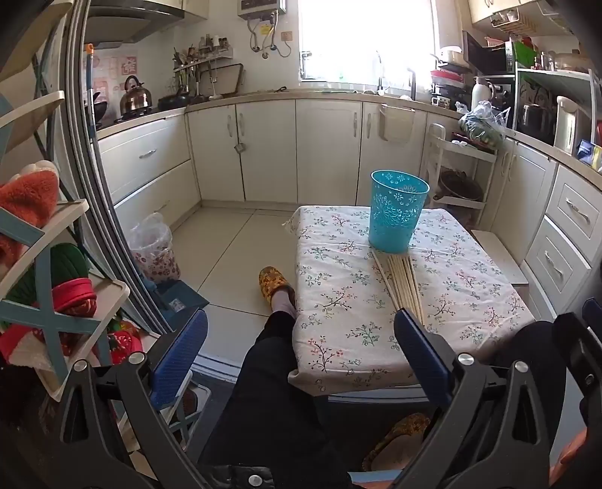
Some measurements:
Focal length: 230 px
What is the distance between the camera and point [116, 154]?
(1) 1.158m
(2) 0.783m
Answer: (2) 0.783m
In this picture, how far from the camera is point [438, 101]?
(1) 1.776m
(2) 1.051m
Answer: (2) 1.051m
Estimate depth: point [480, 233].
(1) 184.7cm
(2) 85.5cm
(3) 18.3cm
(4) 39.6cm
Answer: (2) 85.5cm
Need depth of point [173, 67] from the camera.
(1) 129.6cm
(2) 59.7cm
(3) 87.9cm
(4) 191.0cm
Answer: (1) 129.6cm
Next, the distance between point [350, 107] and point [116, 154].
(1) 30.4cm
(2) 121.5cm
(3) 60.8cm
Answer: (2) 121.5cm
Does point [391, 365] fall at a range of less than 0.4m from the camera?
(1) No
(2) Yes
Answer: (2) Yes
